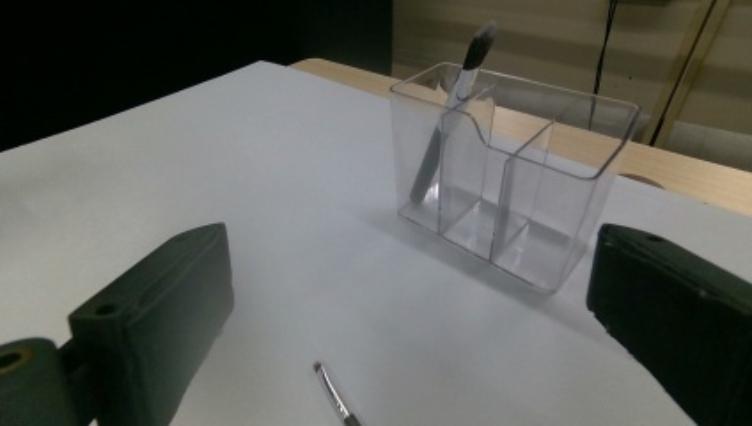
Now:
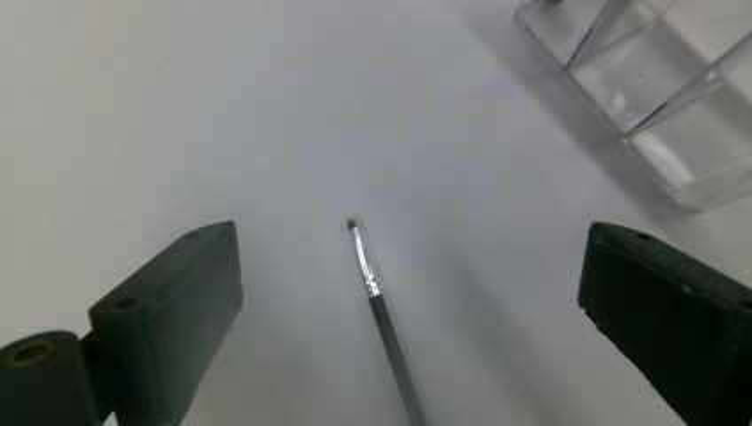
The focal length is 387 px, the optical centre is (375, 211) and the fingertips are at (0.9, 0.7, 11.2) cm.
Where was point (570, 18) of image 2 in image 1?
[429, 207]
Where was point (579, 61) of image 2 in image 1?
[444, 228]
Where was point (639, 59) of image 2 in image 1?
[477, 219]
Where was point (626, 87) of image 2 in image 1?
[473, 234]
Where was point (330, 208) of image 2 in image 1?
[300, 356]
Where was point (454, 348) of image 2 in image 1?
out of view
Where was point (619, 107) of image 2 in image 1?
[473, 244]
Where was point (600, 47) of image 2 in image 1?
[452, 218]
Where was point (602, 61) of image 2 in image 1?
[457, 224]
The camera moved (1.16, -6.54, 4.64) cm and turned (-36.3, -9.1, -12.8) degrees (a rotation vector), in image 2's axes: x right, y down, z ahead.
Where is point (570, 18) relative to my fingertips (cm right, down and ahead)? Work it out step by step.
In image 1: (429, 207)
Lens distortion: small
Corrected for the turn = (429, 207) rotated by (36.3, 9.1, 12.8) degrees = (549, -58)
Disparity in y = -58 - 18 = -76 px
Pixels from centre = -58 - 211 = -269 px
Depth = (focal length * move down - pixels from centre * move ahead) / disparity = (387 * (-6.54) - (-269) * 4.64) / (-76) = (-2530.98 - (-1248.16)) / (-76) = -1282.82 / (-76) = 16.9 cm
Right of the camera = (x - centre x) * depth / focal length = (570 - 375) * 16.9 / 387 = 8.5 cm
Down from the camera = (y - centre y) * depth / focal length = (18 - 211) * 16.9 / 387 = -8.4 cm
Offset = (right, down, depth) - fingertips = (8.5, -8.4, 16.9) - (0.9, 0.7, 11.2) = (7.6, -9.1, 5.7) cm
Would closing now pinch that exact spot? no
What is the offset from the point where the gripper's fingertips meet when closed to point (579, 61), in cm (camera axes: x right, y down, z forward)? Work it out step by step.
In image 1: (444, 228)
Lens distortion: small
Corrected for the turn = (444, 228) rotated by (36.3, 9.1, 12.8) degrees = (557, -23)
Disparity in y = -23 - 61 = -84 px
Pixels from centre = -23 - 211 = -234 px
Depth = (focal length * move down - pixels from centre * move ahead) / disparity = (387 * (-6.54) - (-234) * 4.64) / (-84) = (-2530.98 - (-1085.76)) / (-84) = -1445.22 / (-84) = 17.2 cm
Right of the camera = (x - centre x) * depth / focal length = (579 - 375) * 17.2 / 387 = 9.1 cm
Down from the camera = (y - centre y) * depth / focal length = (61 - 211) * 17.2 / 387 = -6.7 cm
Offset = (right, down, depth) - fingertips = (9.1, -6.7, 17.2) - (0.9, 0.7, 11.2) = (8.2, -7.4, 6.0) cm
Would closing now pinch that exact spot? no
